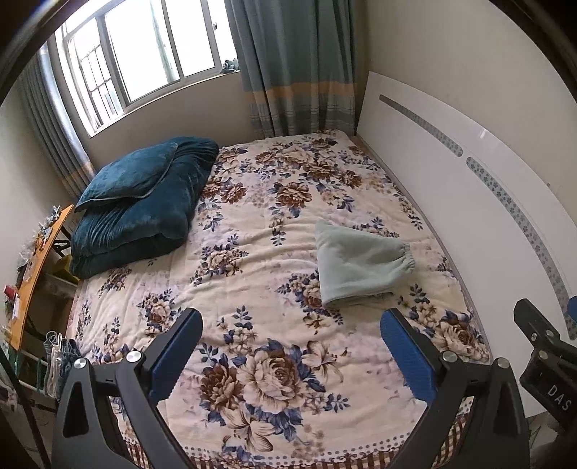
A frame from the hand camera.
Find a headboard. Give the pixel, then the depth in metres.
451,202, 0.71 meters
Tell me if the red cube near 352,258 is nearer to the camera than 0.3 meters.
The camera can't see the red cube from here.
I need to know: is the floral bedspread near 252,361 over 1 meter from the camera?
nope
